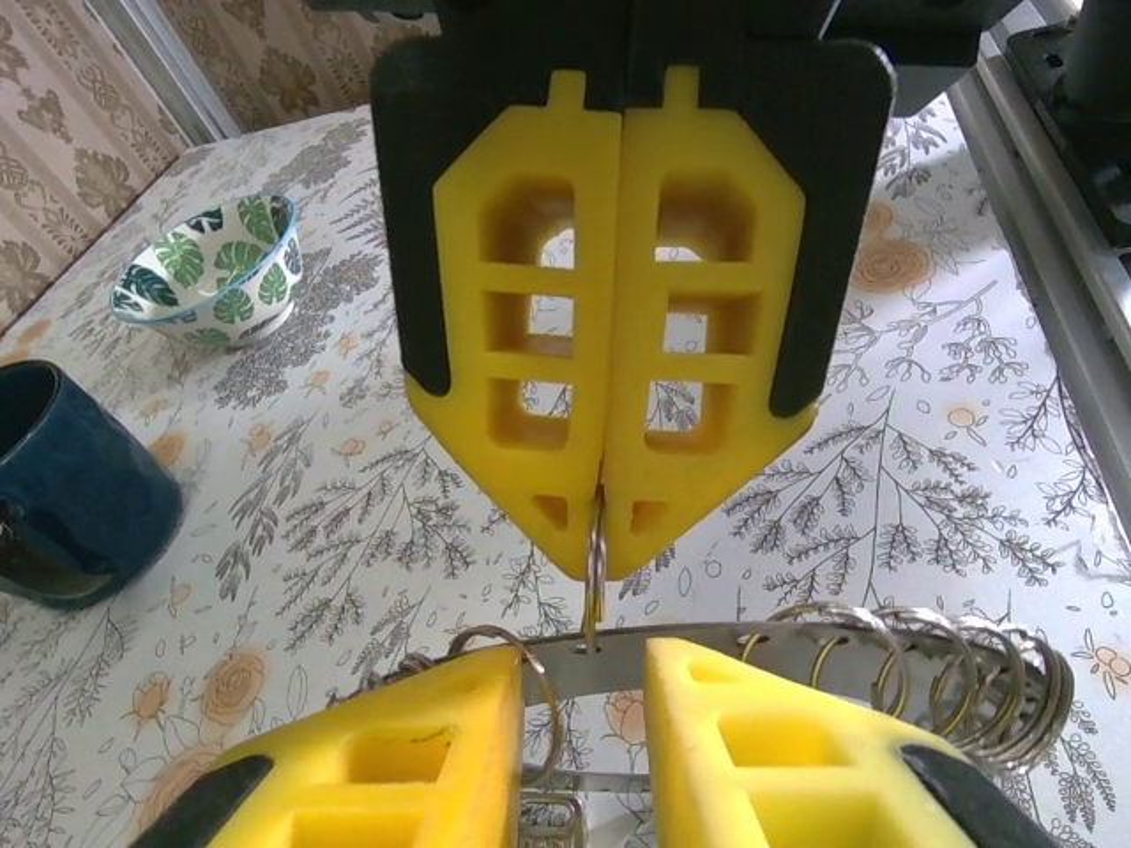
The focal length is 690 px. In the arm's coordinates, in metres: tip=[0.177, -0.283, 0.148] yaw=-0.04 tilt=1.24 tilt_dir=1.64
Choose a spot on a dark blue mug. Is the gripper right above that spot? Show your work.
Dark blue mug: at (92, 507)
Going straight down, the gripper lands: below the picture
Offset right in the picture ≈ -0.244 m
Offset up in the picture ≈ 0.140 m
Picture right, in the arm's axes = (cos(yaw), sin(yaw)) = (cos(-0.04), sin(-0.04)) = (0.999, -0.040)
Picture up, in the arm's axes = (-sin(yaw), cos(yaw)) = (0.040, 0.999)
Move = offset right × picture right + offset up × picture up = -0.244 × (0.999, -0.040) + 0.140 × (0.040, 0.999) = (-0.238, 0.150) m
Goal = tip + move = (0.177, -0.283) + (-0.238, 0.150) = (-0.061, -0.133) m
Distance to move = √((-0.238)² + 0.150²) = 0.281 m
Lined up (within 0.02 m)? 0.281 ≥ 0.02, so no
